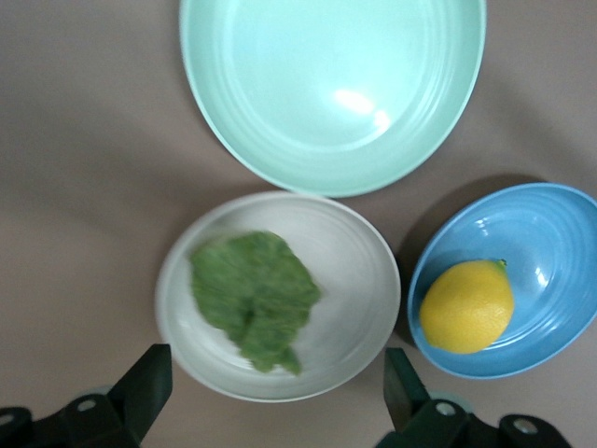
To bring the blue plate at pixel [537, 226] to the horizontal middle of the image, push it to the left.
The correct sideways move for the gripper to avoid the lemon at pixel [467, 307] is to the left.
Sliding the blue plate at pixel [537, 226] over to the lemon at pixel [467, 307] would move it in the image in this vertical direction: down.
